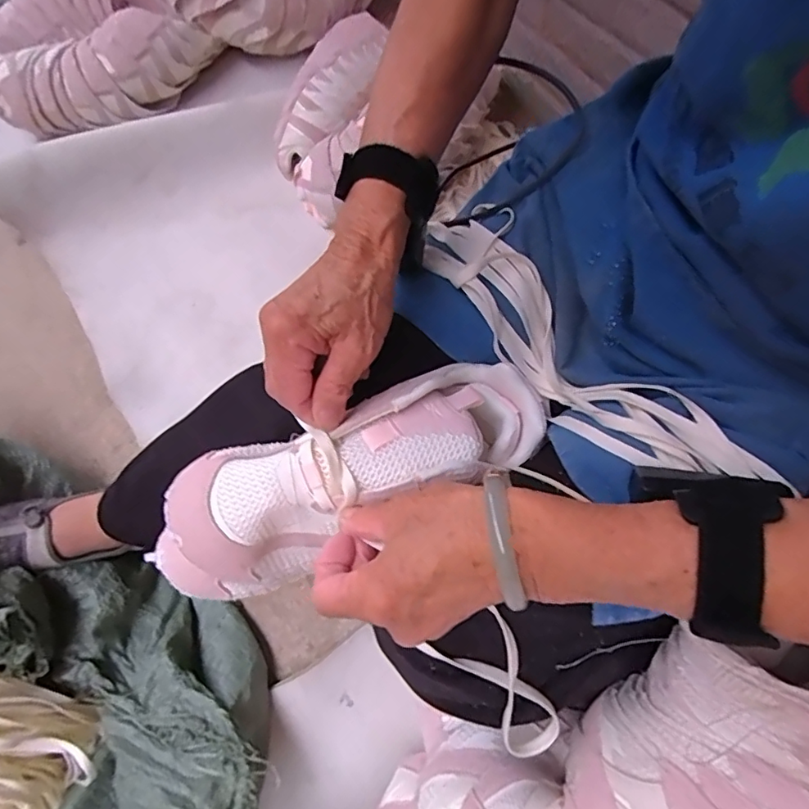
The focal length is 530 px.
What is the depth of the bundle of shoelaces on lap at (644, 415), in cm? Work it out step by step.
Opposite edges: (429, 224), (796, 492)
True size: about 31.2 cm
Size in the image = sqrt((796 - 429)^2 + (492 - 224)^2) = 454 px
Distance = focal length * true size / size in the image = 530 * 31.2 / 454 = 36.4 cm
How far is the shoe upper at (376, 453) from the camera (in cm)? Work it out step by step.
Opposite edges: (147, 557), (544, 409)
True size: about 27.6 cm
Size in the image = sqrt((544 - 147)^2 + (557 - 409)^2) = 424 px
Distance = focal length * true size / size in the image = 530 * 27.6 / 424 = 34.5 cm
